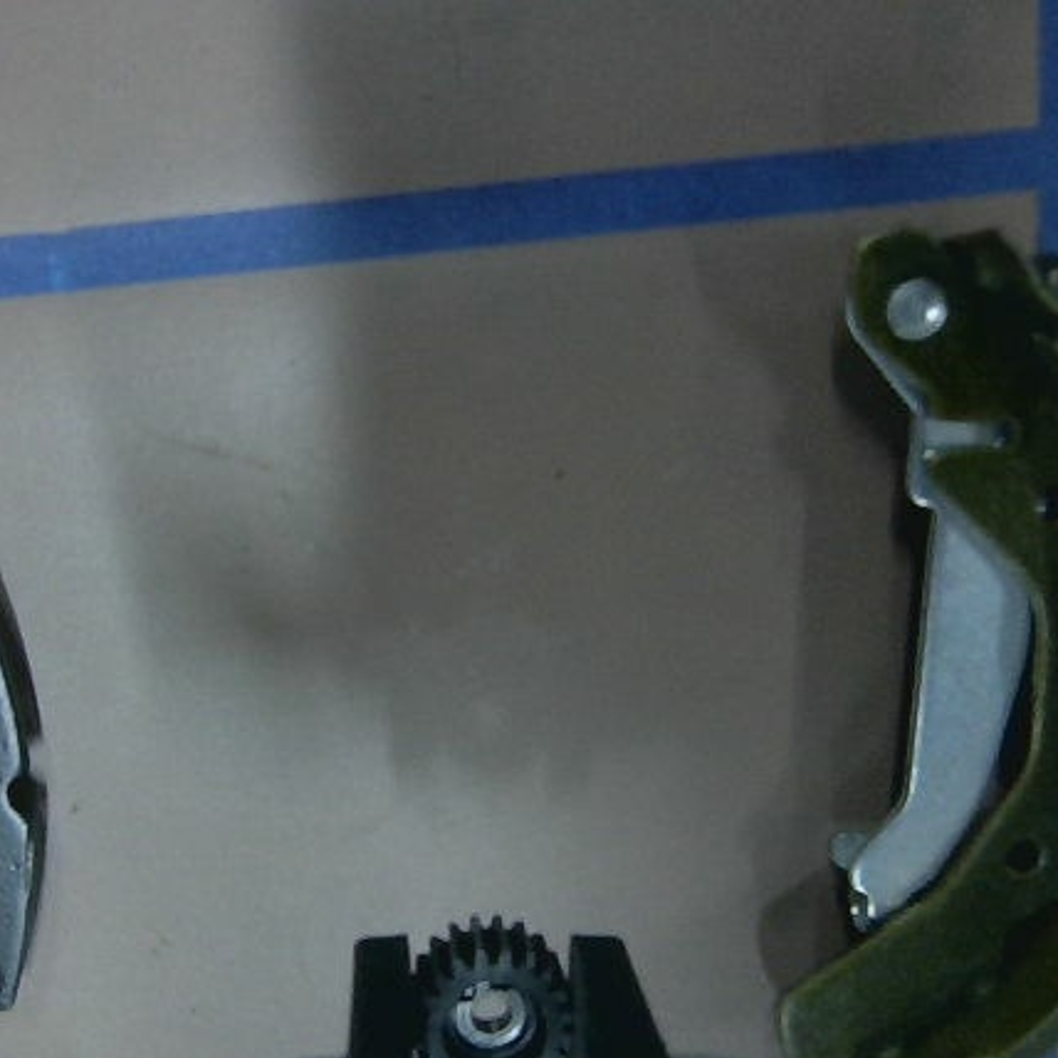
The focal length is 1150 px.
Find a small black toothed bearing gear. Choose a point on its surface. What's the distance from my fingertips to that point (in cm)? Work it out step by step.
Where the fingertips would meet: at (488, 1008), depth ~ 16.0 cm
Small black toothed bearing gear: at (478, 1051), depth ~ 12.6 cm
Forward = object depth - fingertip depth = 12.6 - 16.0 = -3.4 cm
Right of the fingertips ~ -0.4 cm
Down from the fingertips ~ -0.8 cm
Distance = sqrt(forward**2 + right**2 + down**2) = sqrt((-3.4)**2 + (-0.4)**2 + (-0.8)**2) = 3.5 cm
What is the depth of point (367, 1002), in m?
0.136
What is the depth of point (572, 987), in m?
0.147
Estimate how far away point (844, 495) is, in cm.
20.5
